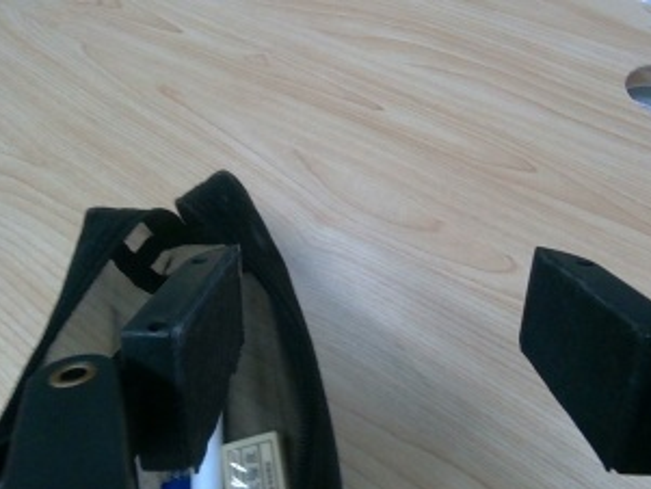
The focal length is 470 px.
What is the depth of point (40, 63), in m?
0.35
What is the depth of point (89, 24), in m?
0.37
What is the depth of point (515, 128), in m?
0.28
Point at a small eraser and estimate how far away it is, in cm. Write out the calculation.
Pixel: (251, 459)
Opposite edges: (226, 480), (284, 475)
Size in the image = sqrt((284 - 226)**2 + (480 - 475)**2) = 58 px
True size ~ 2.2 cm
Distance = focal length * true size / size in the image = 470 * 2.2 / 58 = 17.8 cm
